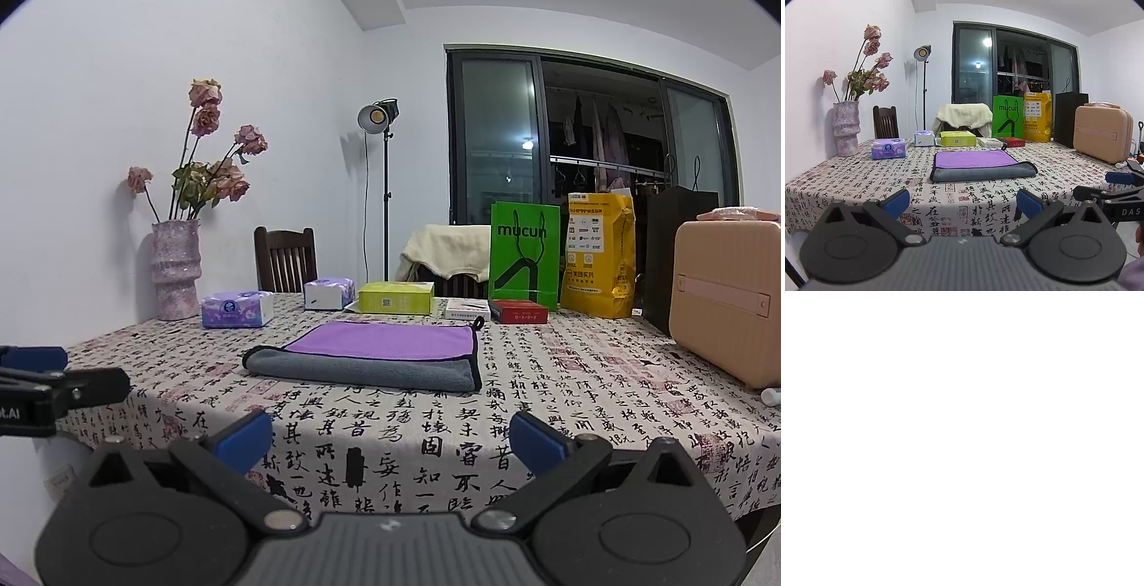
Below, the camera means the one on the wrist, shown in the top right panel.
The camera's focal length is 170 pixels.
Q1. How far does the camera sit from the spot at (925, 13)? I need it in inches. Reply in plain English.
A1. The distance from the camera to the spot at (925, 13) is 74.7 inches.

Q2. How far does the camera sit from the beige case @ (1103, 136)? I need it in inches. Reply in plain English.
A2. The distance from the camera to the beige case @ (1103, 136) is 20.6 inches.

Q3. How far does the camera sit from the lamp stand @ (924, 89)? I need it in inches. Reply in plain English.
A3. The distance from the camera to the lamp stand @ (924, 89) is 77.6 inches.

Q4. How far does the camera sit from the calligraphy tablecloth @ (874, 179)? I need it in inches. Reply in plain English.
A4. The distance from the camera to the calligraphy tablecloth @ (874, 179) is 16.0 inches.

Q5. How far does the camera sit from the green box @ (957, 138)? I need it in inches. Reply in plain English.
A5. The distance from the camera to the green box @ (957, 138) is 31.8 inches.

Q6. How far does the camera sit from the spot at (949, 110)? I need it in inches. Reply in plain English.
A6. The distance from the camera to the spot at (949, 110) is 67.8 inches.

